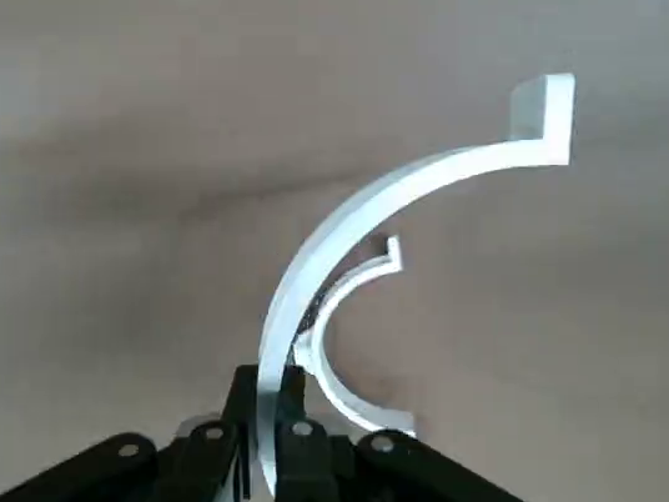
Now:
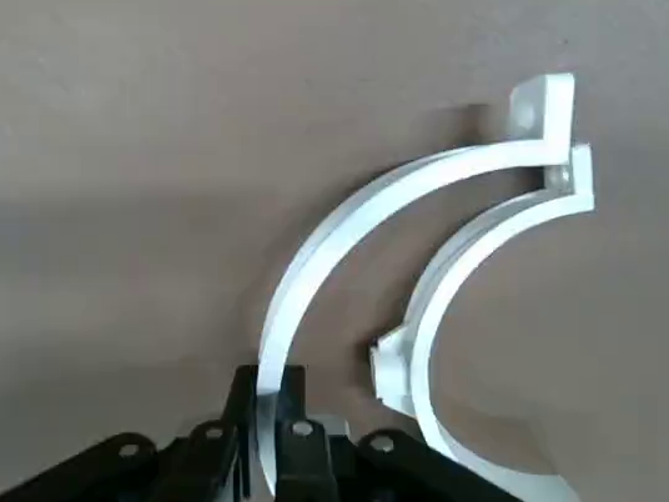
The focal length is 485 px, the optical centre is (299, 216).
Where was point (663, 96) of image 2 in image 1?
[470, 197]
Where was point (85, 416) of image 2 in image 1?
[143, 376]
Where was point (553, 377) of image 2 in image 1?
[413, 360]
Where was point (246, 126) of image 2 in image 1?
[228, 215]
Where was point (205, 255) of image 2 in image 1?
[207, 286]
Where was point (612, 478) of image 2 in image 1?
[452, 420]
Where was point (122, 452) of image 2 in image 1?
on the gripper
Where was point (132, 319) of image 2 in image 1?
[168, 321]
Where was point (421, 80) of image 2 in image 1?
[326, 189]
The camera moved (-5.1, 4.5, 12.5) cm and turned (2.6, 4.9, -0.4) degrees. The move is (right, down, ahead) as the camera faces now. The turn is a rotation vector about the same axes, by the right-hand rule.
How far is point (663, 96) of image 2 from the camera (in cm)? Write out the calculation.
In image 1: (470, 197)
Lens distortion: small
With the camera's turn undone = (470, 197) rotated by (-2.6, -4.9, 0.4) degrees = (425, 220)
Shift in x = 425 - 663 = -238 px
Pixels from centre = 425 - 299 = 126 px
Depth = (focal length * move right - pixels from centre * move ahead) / shift = (485 * (-5.1) - 126 * 12.5) / (-238) = (-2473.5 - 1575) / (-238) = -4048.5 / (-238) = 17.0 cm
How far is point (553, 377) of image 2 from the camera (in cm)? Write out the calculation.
In image 1: (413, 360)
Lens distortion: small
With the camera's turn undone = (413, 360) rotated by (-2.6, -4.9, 0.4) degrees = (370, 382)
Shift in x = 370 - 553 = -183 px
Pixels from centre = 370 - 299 = 71 px
Depth = (focal length * move right - pixels from centre * move ahead) / shift = (485 * (-5.1) - 71 * 12.5) / (-183) = (-2473.5 - 887.5) / (-183) = -3361 / (-183) = 18.4 cm
